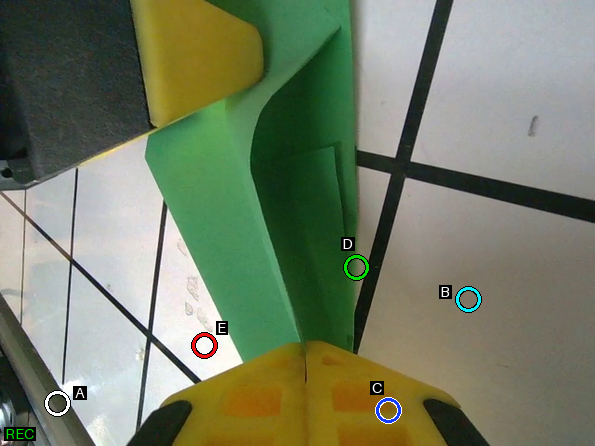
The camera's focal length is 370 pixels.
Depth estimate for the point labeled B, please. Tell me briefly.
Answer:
The camera is 80 mm from the point labeled B.
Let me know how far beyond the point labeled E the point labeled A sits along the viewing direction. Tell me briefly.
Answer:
I'd say 138 mm.
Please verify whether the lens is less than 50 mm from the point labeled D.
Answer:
No.
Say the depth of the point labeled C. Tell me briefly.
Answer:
It's roughly 61 mm from the lens.
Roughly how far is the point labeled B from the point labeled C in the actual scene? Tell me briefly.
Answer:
About 33 mm apart.
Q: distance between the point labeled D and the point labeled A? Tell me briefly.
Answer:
301 mm
